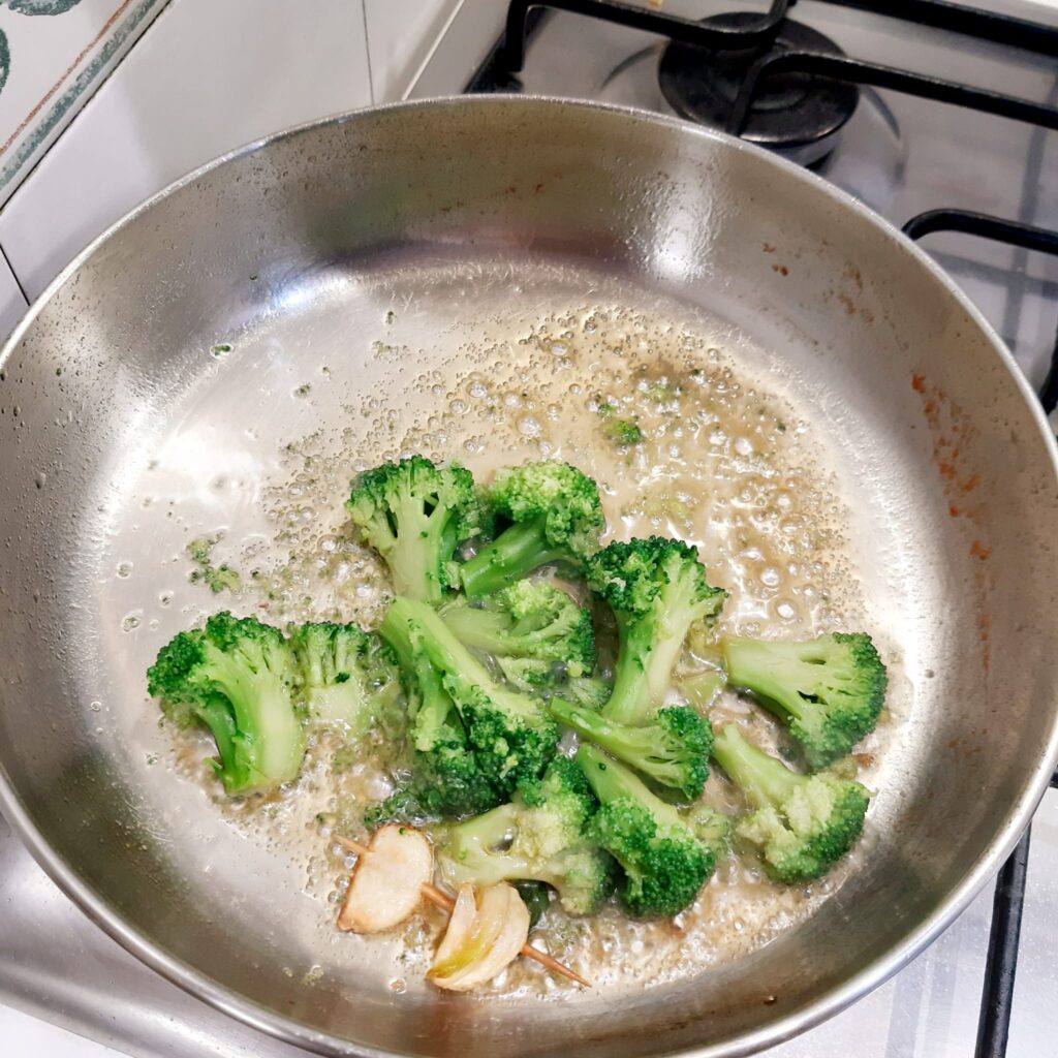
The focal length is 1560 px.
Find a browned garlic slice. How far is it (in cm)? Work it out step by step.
Location: (387, 880)
Opposite edges: (354, 932), (417, 831)
Size in the image = √((417 − 354)² + (932 − 831)²) = 119 px
Physical size ≈ 2.7 cm
Depth = focal length × physical size / size in the image = 1560 × 2.7 / 119 = 35.4 cm
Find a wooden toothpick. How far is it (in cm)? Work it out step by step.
Location: (449, 904)
Opposite edges: (336, 836), (589, 986)
Size in the image = √((589 − 336)² + (986 − 836)²) = 294 px
Physical size ≈ 6.6 cm
Depth = focal length × physical size / size in the image = 1560 × 6.6 / 294 = 35.0 cm
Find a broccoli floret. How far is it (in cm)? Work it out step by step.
Location: (432, 745)
Opposite edges: (408, 622), (446, 817)
Size in the image = √((446 − 408)² + (817 − 622)²) = 199 px
Physical size ≈ 4.5 cm
Depth = focal length × physical size / size in the image = 1560 × 4.5 / 199 = 35.3 cm
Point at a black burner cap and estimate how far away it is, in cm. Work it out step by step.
Location: (777, 96)
Opposite edges: (660, 67), (854, 106)
Size in the image = √((854 − 660)² + (106 − 67)²) = 198 px
Physical size ≈ 5.9 cm
Depth = focal length × physical size / size in the image = 1560 × 5.9 / 198 = 46.5 cm
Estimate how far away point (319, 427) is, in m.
0.411
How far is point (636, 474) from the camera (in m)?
0.407
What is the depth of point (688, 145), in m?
0.421
